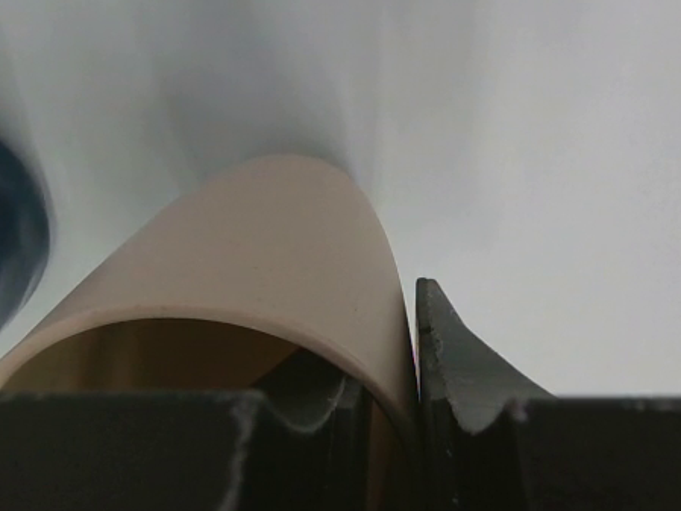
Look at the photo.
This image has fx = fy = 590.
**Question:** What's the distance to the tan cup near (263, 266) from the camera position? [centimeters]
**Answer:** 10 cm.

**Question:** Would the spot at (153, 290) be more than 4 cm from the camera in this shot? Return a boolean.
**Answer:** True

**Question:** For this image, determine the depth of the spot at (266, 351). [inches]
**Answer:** 7 in.

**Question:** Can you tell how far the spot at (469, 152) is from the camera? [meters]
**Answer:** 0.19 m.

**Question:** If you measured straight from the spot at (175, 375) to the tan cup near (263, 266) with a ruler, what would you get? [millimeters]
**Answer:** 66 mm.

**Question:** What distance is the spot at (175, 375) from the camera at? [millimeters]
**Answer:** 149 mm.

